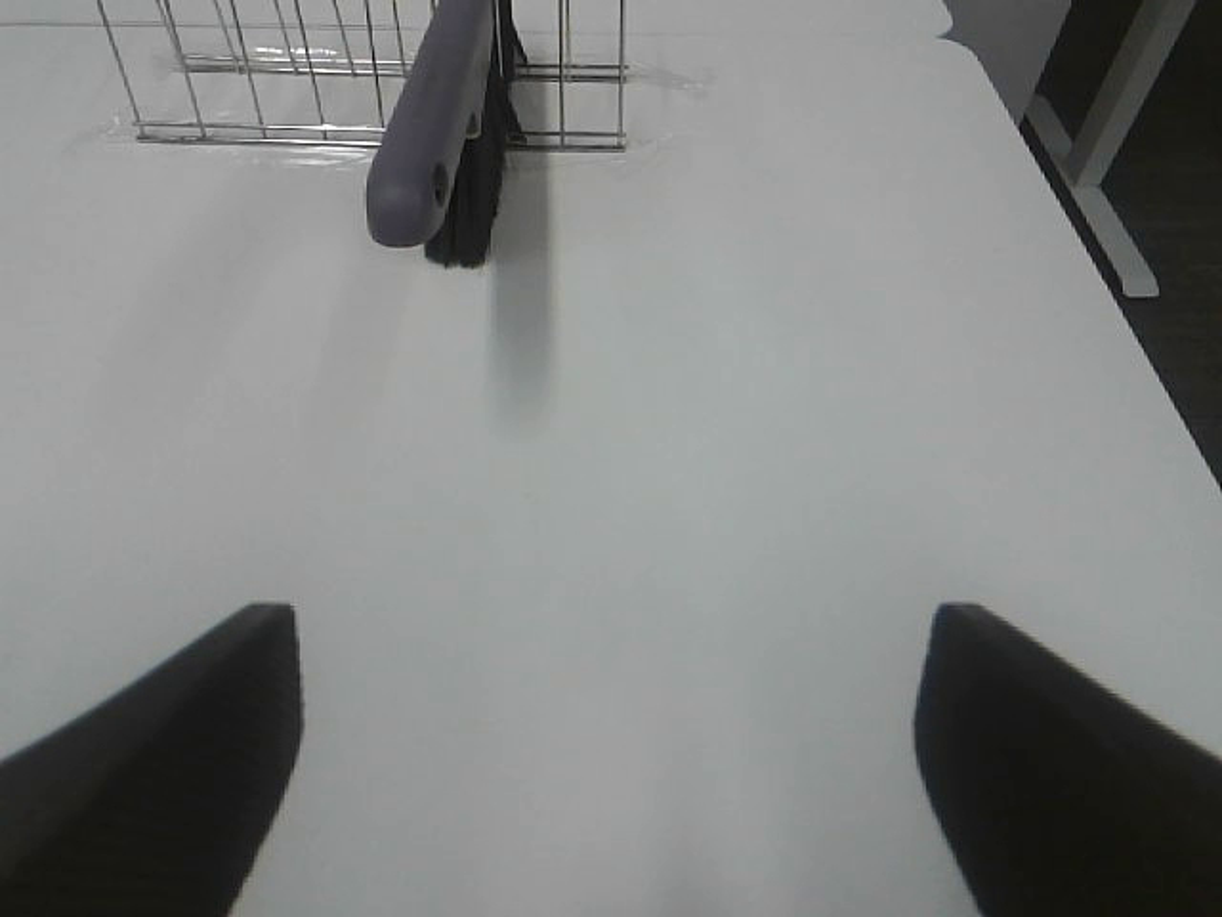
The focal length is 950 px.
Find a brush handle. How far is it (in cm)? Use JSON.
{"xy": [440, 109], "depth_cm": 38.9}
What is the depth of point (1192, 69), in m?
2.089
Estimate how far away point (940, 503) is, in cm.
42.8
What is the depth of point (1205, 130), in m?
1.937
